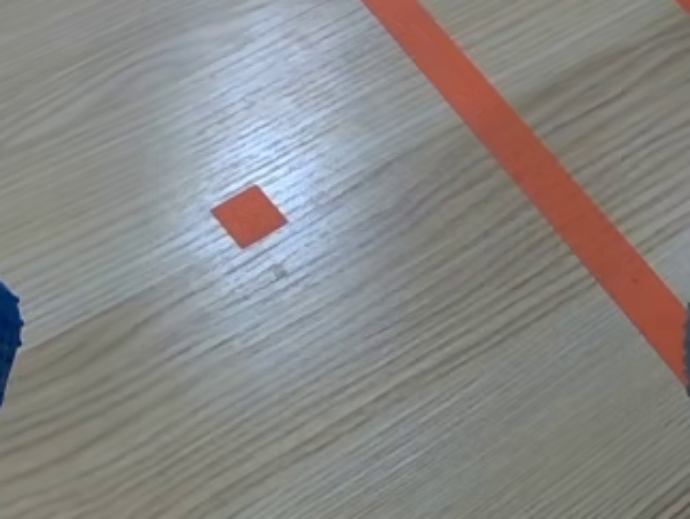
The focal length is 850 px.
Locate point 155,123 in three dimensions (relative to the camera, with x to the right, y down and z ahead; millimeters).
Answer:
(-70, -50, 307)

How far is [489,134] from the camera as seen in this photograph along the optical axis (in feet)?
1.037

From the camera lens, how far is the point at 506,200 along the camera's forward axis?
12.04 inches

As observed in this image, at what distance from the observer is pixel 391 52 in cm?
32.8

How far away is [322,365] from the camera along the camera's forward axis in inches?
10.84

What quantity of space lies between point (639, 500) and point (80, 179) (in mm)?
214

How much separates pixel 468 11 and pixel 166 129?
129mm

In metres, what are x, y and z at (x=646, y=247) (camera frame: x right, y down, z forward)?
(0.105, -0.004, 0.302)

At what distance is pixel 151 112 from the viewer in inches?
12.16

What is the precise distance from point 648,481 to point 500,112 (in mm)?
140

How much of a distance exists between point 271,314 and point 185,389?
0.038m

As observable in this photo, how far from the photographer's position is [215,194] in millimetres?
297

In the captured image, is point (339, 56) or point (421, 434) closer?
point (421, 434)

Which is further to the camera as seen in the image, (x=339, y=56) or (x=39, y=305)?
(x=339, y=56)

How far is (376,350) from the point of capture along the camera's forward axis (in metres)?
0.279

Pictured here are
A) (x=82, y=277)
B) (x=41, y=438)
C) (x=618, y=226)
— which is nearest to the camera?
(x=41, y=438)

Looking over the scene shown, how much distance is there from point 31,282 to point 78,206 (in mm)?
32

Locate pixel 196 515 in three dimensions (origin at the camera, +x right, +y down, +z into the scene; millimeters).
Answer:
(-45, 78, 253)

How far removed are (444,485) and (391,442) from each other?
21 mm

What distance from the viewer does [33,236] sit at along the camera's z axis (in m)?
0.285

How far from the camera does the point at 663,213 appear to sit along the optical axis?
0.309m

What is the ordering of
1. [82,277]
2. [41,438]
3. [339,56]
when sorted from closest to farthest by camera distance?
[41,438]
[82,277]
[339,56]

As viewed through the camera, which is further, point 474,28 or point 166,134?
point 474,28
